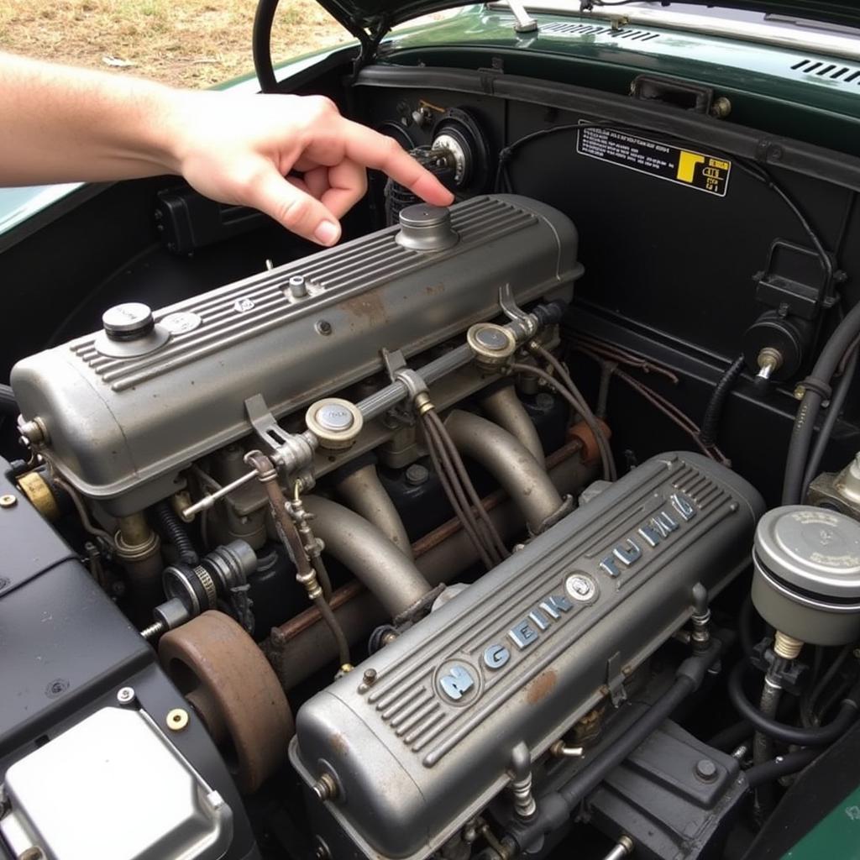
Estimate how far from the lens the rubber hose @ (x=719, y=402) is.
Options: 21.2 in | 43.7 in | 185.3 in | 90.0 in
43.7 in
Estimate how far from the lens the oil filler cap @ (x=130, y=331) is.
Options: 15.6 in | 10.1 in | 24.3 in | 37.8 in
37.8 in
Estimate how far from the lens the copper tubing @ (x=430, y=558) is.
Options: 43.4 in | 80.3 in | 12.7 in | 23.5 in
43.4 in
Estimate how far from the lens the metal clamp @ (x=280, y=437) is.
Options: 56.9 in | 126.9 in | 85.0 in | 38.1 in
38.1 in
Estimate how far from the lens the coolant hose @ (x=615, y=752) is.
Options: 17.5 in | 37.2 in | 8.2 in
37.2 in
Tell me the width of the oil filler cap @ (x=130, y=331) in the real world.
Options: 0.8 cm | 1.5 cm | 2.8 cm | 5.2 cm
5.2 cm
